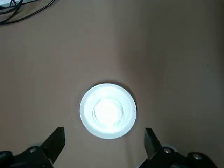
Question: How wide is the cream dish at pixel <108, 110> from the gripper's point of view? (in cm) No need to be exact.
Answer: 18

